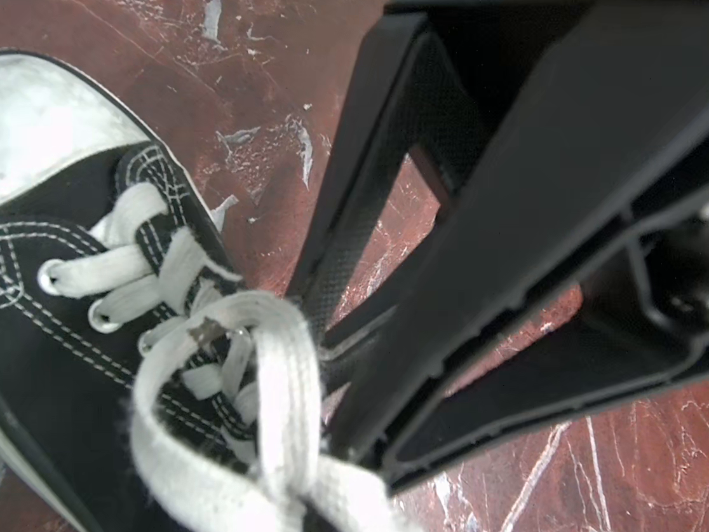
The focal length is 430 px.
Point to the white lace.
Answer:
(284, 358)

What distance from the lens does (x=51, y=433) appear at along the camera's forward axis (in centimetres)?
10.4

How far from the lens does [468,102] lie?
94 millimetres

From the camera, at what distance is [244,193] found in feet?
0.623

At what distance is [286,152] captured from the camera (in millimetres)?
210

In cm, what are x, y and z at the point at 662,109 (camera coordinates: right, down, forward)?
(3.2, -1.6, 5.1)

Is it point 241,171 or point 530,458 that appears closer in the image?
point 241,171

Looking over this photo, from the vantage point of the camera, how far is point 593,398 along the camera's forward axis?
8.4 centimetres

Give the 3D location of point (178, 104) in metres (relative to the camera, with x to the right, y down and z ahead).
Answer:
(-0.083, -0.071, 0.189)

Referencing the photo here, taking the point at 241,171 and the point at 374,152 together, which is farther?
the point at 241,171

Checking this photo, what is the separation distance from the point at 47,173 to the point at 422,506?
0.579 ft

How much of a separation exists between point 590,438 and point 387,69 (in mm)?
220

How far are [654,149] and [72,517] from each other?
0.141 metres

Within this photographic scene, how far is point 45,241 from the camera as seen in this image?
109mm

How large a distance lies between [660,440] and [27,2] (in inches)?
14.92

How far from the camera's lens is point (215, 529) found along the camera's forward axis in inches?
2.57

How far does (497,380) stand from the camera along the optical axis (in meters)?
0.088
